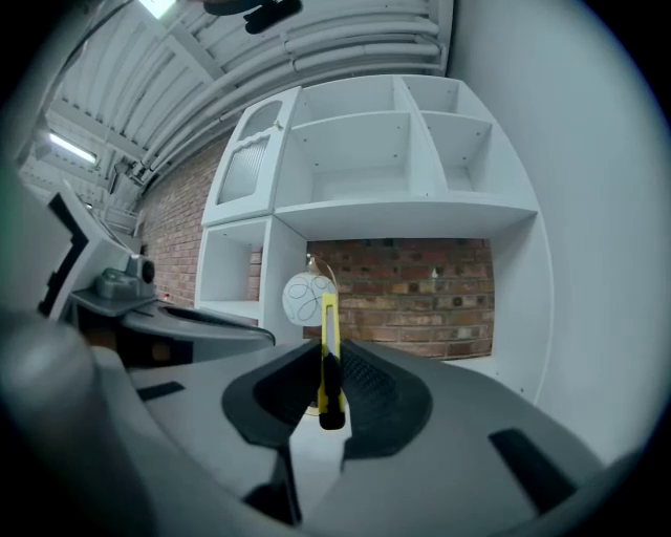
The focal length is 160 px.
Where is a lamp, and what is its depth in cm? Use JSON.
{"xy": [301, 295], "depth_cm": 31.4}
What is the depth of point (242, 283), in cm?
58.4
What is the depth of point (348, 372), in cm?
9.5
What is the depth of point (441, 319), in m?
0.49
